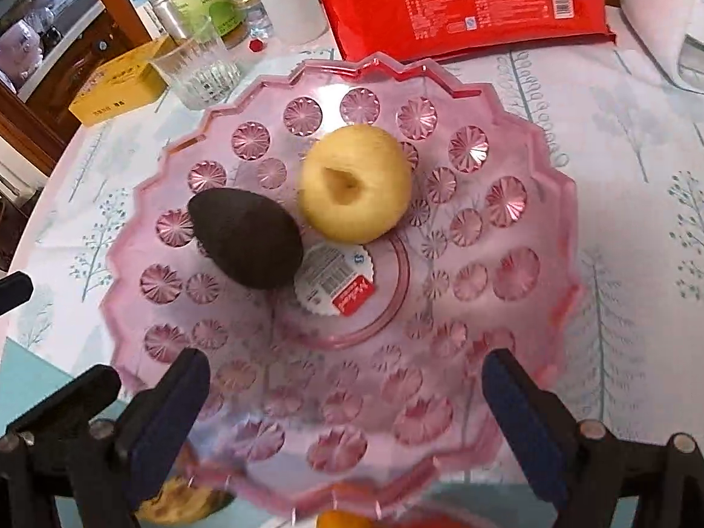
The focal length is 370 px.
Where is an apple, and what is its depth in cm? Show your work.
Pixel: (355, 175)
Edge pixels: (301, 211), (405, 159)
Span in the image = sqrt((405 - 301)^2 + (211 - 159)^2) = 116 px
Real span: about 6.7 cm
Distance from the camera = focal length * real span / span in the image = 370 * 6.7 / 116 = 21.4 cm
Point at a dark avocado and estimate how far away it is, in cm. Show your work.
Pixel: (248, 234)
Edge pixels: (224, 273), (263, 196)
Span in the image = sqrt((263 - 224)^2 + (273 - 196)^2) = 86 px
Real span: about 5.3 cm
Distance from the camera = focal length * real span / span in the image = 370 * 5.3 / 86 = 22.8 cm
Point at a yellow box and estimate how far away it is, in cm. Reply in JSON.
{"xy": [124, 84], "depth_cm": 39.3}
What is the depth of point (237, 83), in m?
0.378
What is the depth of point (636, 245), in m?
0.195
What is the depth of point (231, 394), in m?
0.189
